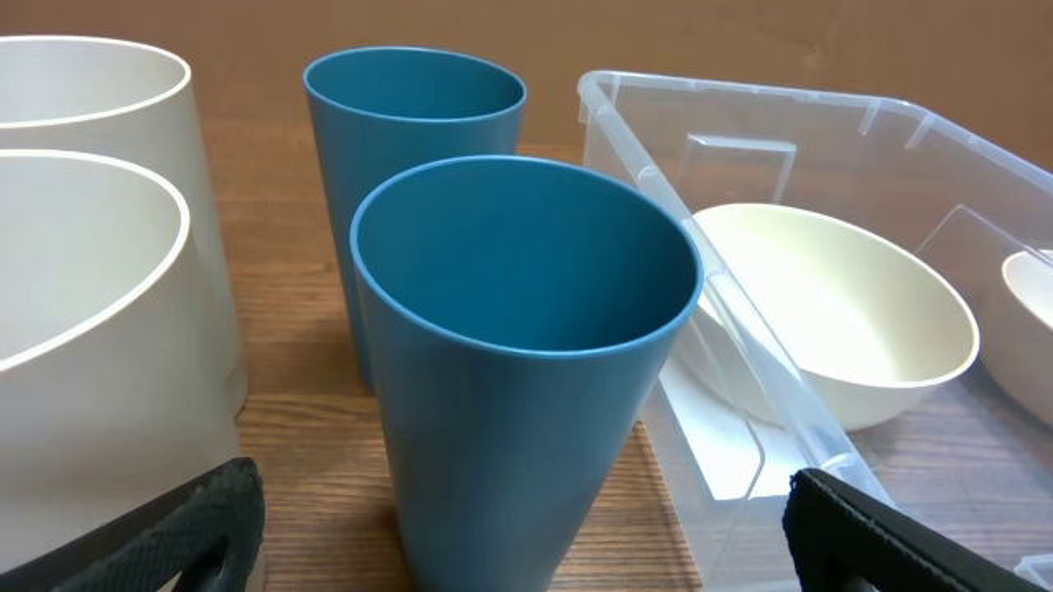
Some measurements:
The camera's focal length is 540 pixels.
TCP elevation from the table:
0.15 meters.
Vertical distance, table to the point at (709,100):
0.12 meters.
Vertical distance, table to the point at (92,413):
0.15 meters.
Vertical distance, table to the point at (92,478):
0.13 meters.
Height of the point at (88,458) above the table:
0.14 meters.
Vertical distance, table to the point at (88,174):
0.16 meters.
